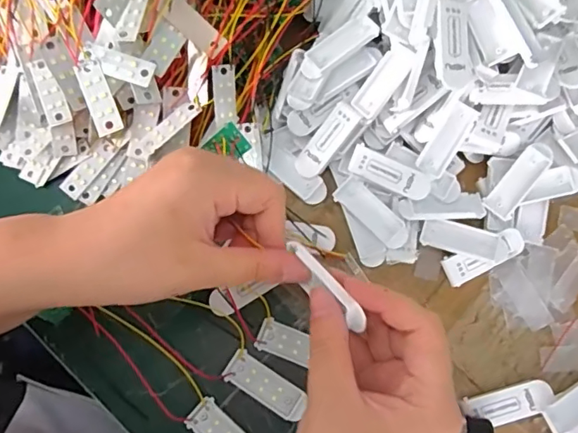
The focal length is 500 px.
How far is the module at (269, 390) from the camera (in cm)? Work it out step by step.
Edges: (229, 361), (304, 410)
True size ≈ 5.8 cm
Apparent size = √((304 − 229)² + (410 − 361)²) = 90 px
Depth = focal length × true size / apparent size = 500 × 5.8 / 90 = 32.2 cm
